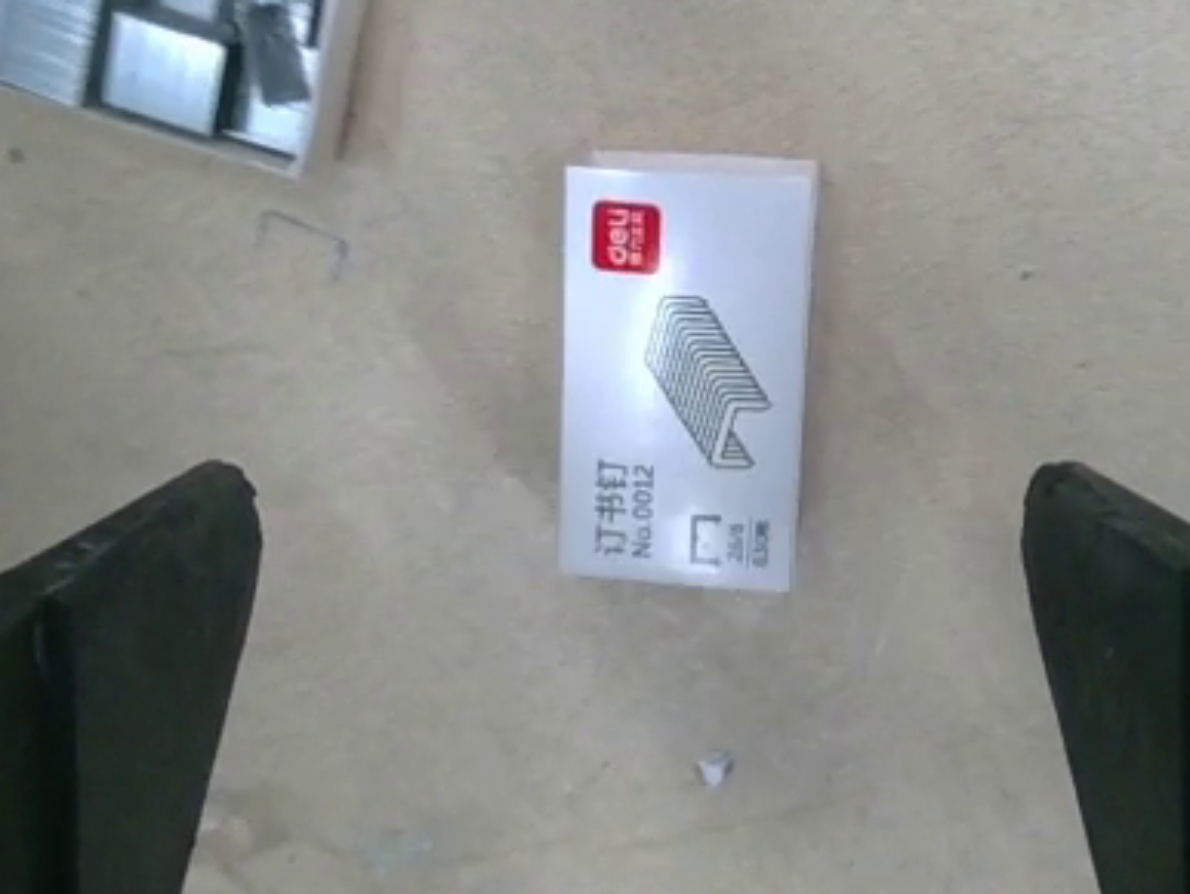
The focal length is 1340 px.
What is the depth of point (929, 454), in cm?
18.1
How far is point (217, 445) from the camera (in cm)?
19.7
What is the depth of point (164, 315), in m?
0.193
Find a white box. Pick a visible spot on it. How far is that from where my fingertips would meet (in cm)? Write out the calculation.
Where the fingertips would meet: pixel (639, 488), depth ≈ 15.0 cm
White box: pixel (689, 223), depth ≈ 16.0 cm
Forward = object depth - fingertip depth = 16.0 - 15.0 = 1.0 cm
Right of the fingertips ≈ 0.6 cm
Down from the fingertips ≈ -3.0 cm
Straight-line distance = √(forward² + right² + down²) = √(1.0² + 0.6² + (-3.0)²) = 3.2 cm
